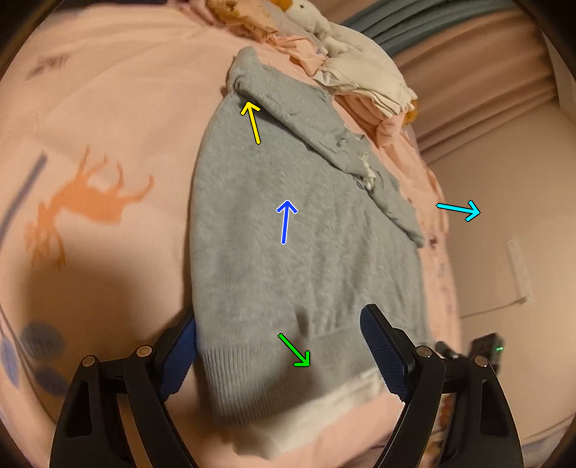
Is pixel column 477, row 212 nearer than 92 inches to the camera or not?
yes

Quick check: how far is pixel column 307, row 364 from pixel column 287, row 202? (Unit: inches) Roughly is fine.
distance from pixel column 307, row 364 to pixel column 287, row 202 is roughly 5 inches

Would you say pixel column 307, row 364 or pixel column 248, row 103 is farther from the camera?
Between pixel column 307, row 364 and pixel column 248, row 103, the greater distance from the camera belongs to pixel column 248, row 103.

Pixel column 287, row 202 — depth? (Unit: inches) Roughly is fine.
In camera coordinates, pixel column 287, row 202 has a depth of 7 inches.

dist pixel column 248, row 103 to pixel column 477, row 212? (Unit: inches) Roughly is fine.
The estimated distance from pixel column 477, row 212 to pixel column 248, row 103 is 62 inches.

